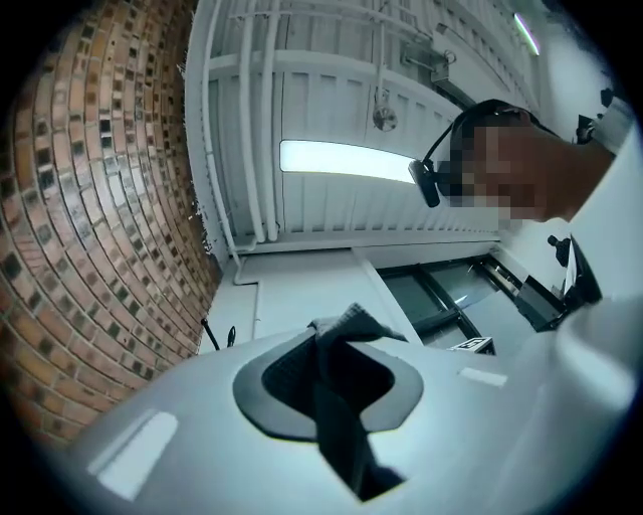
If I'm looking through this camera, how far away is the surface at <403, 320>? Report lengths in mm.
Depth: 933 mm.

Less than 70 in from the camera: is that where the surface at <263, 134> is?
yes

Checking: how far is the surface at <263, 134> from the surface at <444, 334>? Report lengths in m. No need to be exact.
I get 2.26 m.

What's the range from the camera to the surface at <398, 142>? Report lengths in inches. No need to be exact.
It's roughly 48 in from the lens.

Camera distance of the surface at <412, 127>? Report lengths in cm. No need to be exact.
It's roughly 112 cm from the lens.

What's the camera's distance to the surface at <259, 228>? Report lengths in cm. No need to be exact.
Somewhere near 123 cm.

